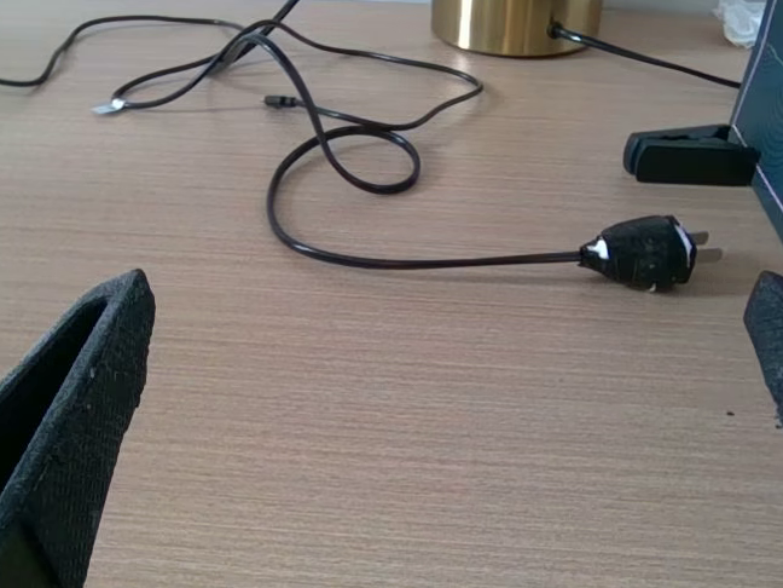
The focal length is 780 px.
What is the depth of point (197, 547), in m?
0.22
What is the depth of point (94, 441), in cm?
9.5
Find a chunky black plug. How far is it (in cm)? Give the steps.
Pixel: (647, 252)
Endpoints: (651, 217), (651, 289)
Apparent size = 289 - 217 = 72 px
Real size ~ 2.8 cm
Depth = focal length * real size / apparent size = 780 * 2.8 / 72 = 30.3 cm
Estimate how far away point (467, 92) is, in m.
0.46
